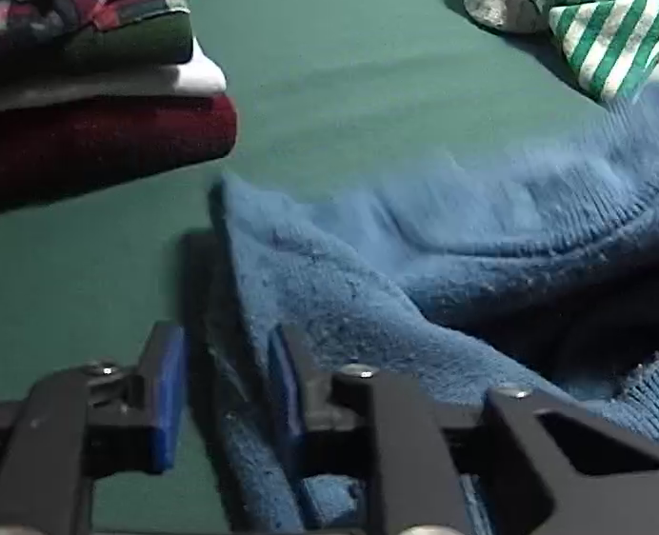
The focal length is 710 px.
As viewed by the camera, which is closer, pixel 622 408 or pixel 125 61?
pixel 622 408

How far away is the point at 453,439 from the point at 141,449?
1.79 inches

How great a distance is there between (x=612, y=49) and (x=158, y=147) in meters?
0.300

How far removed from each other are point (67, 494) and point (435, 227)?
8.35 inches

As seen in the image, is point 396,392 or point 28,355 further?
point 28,355

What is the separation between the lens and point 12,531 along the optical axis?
2.44 inches

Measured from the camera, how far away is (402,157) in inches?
15.50

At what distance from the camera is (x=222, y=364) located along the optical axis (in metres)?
0.281

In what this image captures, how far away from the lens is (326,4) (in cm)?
51.6

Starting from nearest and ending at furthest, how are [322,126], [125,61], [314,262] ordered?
[314,262]
[125,61]
[322,126]

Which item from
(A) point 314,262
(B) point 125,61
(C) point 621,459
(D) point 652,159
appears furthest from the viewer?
(B) point 125,61

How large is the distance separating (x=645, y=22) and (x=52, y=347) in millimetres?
407

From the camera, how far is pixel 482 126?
416 millimetres

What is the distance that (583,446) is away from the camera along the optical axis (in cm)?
9.0

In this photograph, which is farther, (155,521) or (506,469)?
(155,521)

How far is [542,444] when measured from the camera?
0.280 feet

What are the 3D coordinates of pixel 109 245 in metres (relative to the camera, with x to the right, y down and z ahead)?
(-0.108, -0.010, 0.340)

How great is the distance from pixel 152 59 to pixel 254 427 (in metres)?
0.183

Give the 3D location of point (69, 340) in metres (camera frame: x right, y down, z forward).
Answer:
(-0.113, 0.034, 0.299)

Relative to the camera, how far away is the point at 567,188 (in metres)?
0.251

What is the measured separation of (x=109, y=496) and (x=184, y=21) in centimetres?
22.3

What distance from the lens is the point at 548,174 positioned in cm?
25.6

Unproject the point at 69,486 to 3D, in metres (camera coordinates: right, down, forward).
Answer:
(-0.027, 0.025, 0.071)
